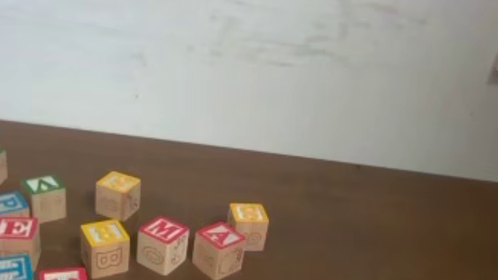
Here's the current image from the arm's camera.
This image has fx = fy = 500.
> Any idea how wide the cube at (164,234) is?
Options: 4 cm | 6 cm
4 cm
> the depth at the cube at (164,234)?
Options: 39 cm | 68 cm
39 cm
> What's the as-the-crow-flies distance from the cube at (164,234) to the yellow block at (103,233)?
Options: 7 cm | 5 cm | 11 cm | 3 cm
5 cm
